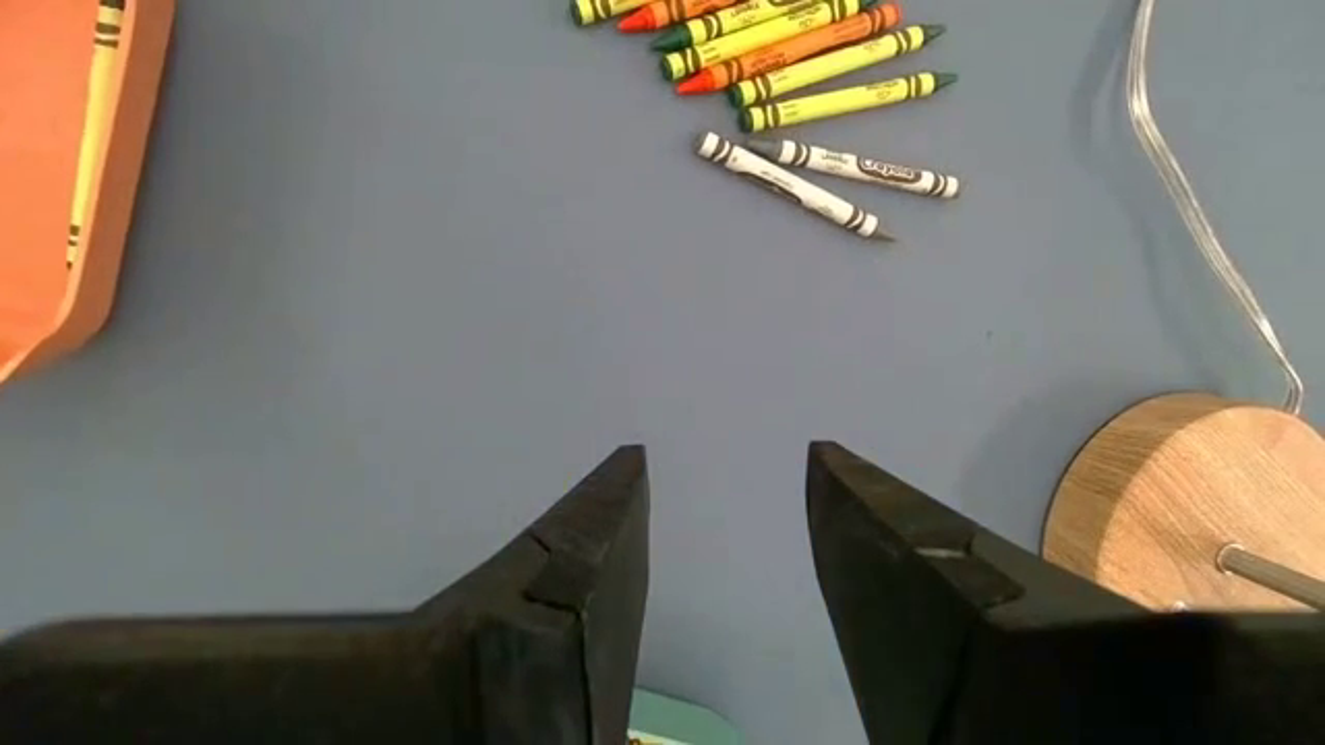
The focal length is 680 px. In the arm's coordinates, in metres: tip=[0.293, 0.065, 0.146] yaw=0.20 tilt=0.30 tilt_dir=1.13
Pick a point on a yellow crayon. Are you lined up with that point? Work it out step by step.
Yellow crayon: at (854, 100)
Spot straight below the gripper: (618, 371)
Gap right in the picture: about 0.091 m
Gap up in the picture: about 0.103 m
Picture right, in the arm's axes = (cos(yaw), sin(yaw)) = (cos(0.20), sin(0.20)) = (0.980, 0.199)
Picture up, in the arm's axes = (-sin(yaw), cos(yaw)) = (-0.199, 0.980)
Move = gap right * picture right + gap up * picture up = 0.091 * (0.980, 0.199) + 0.103 * (-0.199, 0.980) = (0.069, 0.119) m
Target = tip + move = (0.293, 0.065) + (0.069, 0.119) = (0.362, 0.184) m
Length of the move = sqrt(0.069^2 + 0.119^2) = 0.138 m
Lined up (within 0.02 m)? 0.138 >= 0.02, so no
